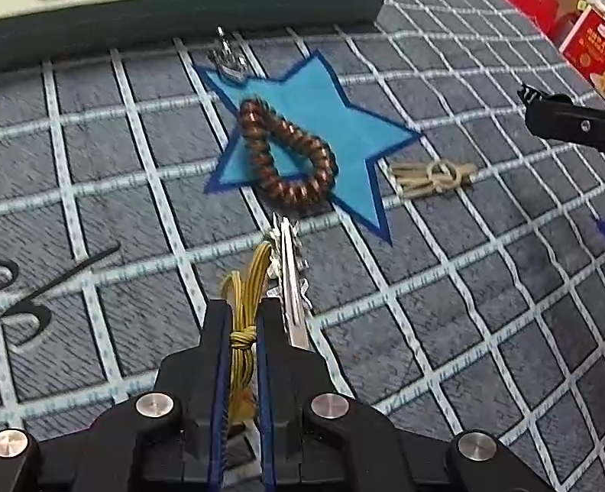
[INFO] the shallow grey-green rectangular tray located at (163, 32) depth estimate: 0.242 metres
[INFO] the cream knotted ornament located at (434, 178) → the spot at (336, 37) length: 0.125 metres
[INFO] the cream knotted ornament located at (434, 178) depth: 0.250 metres
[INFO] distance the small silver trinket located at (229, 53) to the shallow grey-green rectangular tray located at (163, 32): 0.041 metres
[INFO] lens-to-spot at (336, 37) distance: 0.300 metres
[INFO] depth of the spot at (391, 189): 0.239 metres
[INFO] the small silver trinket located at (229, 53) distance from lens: 0.256 metres
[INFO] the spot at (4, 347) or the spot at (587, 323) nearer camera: the spot at (4, 347)
